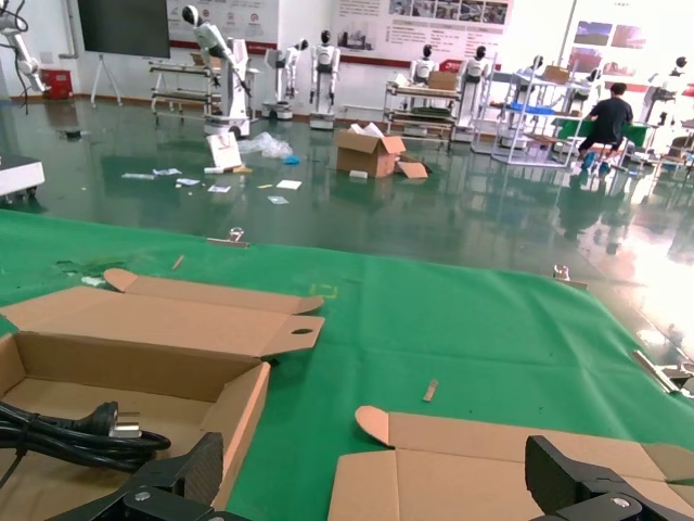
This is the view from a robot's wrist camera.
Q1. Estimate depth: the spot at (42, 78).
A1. I'd say 5395 millimetres.

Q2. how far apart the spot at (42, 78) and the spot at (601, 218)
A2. 6659 millimetres or so.

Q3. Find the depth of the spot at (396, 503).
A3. 292 millimetres from the camera.

